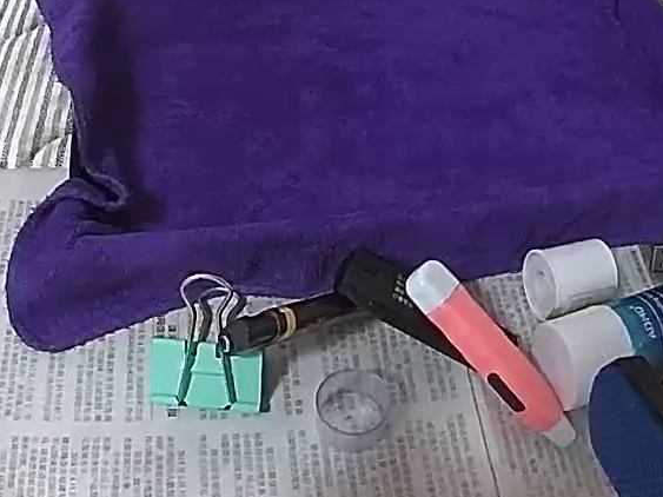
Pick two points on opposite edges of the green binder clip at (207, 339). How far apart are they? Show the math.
Physical span ≈ 5.2 cm
Opposite edges: (207, 274), (207, 409)
Apparent span = 409 - 274 = 135 px
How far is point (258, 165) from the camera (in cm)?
33.5
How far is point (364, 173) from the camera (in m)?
0.333
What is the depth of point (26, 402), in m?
0.255
